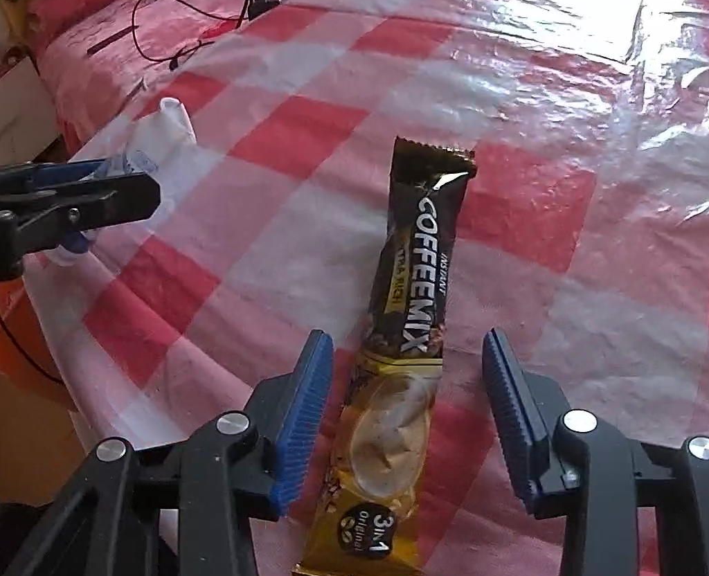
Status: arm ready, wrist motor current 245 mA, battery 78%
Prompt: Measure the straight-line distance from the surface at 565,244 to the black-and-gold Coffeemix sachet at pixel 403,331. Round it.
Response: about 7 cm

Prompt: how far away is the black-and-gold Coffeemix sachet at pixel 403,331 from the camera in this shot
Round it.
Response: about 12 cm

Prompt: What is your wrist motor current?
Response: 245 mA.

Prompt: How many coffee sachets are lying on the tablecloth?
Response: One.

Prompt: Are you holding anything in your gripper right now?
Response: No, nothing.

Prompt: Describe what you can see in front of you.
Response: A dark and gold stick-shaped packet of instant coffee mix lies on a red and white checked cloth with a shiny plastic covering. My two gripper fingers, with blue ridged pads, are open on either side of it. Another dark gripper-like part reaches in from the left, near a crumpled white item, and some black cables lie on a pinkish surface in the background.

